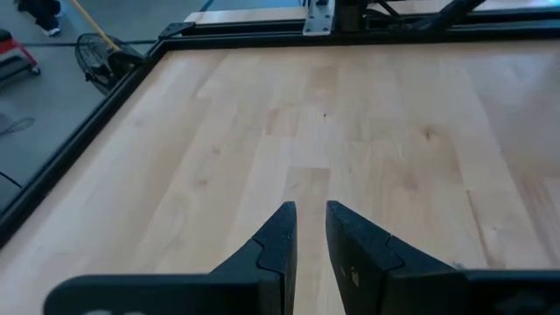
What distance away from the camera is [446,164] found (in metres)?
0.319

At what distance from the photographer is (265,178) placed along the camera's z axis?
33.8 centimetres

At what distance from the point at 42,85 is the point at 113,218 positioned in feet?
9.390

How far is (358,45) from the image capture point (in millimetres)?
512

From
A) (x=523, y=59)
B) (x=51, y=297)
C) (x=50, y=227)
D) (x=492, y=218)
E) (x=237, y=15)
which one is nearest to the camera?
(x=51, y=297)

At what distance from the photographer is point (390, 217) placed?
0.934 ft

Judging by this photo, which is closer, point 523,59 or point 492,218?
point 492,218

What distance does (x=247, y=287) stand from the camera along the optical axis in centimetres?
3.5

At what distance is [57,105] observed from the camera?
2151 mm

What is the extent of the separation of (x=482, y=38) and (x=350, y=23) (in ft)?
0.716

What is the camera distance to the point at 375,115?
1.266 ft

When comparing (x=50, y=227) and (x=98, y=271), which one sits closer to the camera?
(x=98, y=271)

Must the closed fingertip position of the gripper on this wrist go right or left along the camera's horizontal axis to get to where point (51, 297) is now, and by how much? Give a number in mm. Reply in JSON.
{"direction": "left", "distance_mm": 39}

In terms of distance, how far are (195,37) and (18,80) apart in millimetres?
2912

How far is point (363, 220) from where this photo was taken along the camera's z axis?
0.086 metres

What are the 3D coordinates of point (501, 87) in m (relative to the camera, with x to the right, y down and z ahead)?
(0.307, -0.103, 0.392)

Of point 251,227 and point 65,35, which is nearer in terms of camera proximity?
point 251,227

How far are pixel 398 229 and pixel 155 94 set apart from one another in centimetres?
43.4

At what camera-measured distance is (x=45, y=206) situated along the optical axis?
34.9 cm

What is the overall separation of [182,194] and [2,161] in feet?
7.211

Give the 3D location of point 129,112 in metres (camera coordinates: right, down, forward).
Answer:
(-0.251, -0.078, 0.460)

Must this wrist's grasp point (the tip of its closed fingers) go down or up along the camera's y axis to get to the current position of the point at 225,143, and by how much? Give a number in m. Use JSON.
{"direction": "up", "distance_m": 0.041}

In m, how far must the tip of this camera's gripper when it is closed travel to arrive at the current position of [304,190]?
0.211

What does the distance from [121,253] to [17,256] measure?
12.1cm

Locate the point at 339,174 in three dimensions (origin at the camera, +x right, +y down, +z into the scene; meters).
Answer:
(0.066, 0.016, 0.328)

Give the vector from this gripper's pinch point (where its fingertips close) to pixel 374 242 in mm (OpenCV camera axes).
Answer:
(13, 2, -39)

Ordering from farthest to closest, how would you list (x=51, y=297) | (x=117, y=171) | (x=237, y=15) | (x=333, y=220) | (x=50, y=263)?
1. (x=237, y=15)
2. (x=117, y=171)
3. (x=50, y=263)
4. (x=333, y=220)
5. (x=51, y=297)
